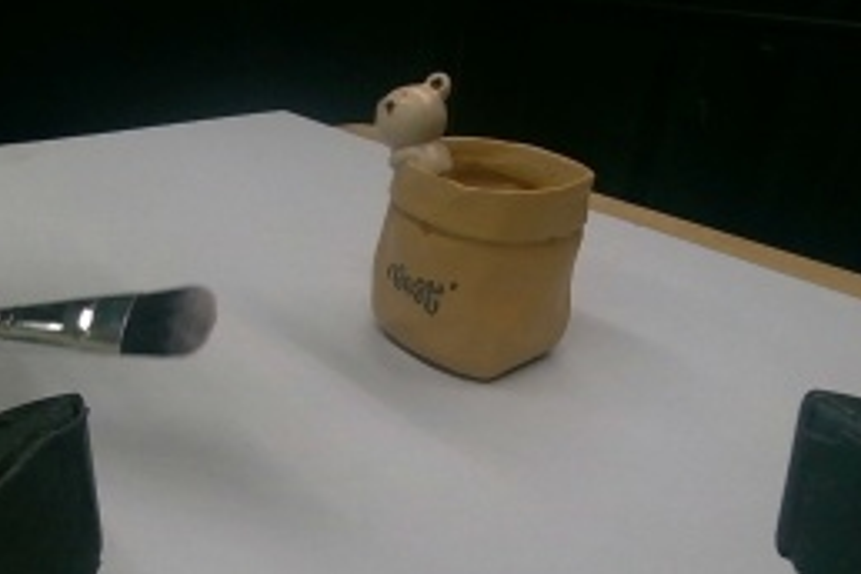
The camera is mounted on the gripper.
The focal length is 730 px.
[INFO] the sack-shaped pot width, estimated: 75 mm
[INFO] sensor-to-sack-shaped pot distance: 261 mm
